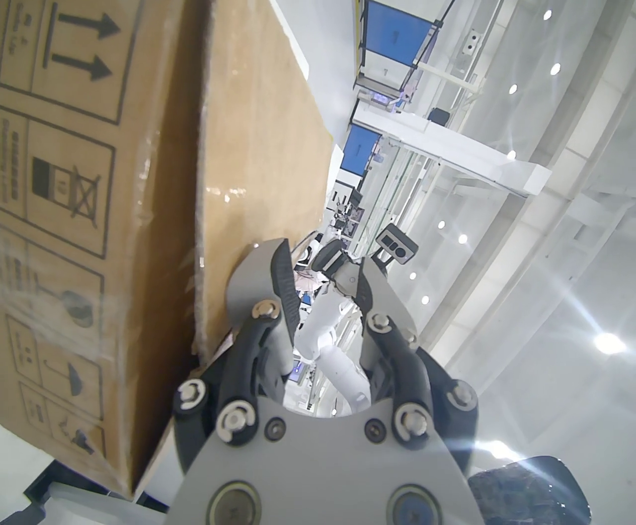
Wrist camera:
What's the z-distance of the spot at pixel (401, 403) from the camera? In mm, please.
61 millimetres
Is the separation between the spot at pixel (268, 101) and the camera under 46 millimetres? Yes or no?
no
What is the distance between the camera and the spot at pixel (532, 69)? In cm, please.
411 centimetres
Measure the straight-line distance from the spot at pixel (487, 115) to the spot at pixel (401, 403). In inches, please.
270 inches
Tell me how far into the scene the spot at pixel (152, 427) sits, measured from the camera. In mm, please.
107 millimetres
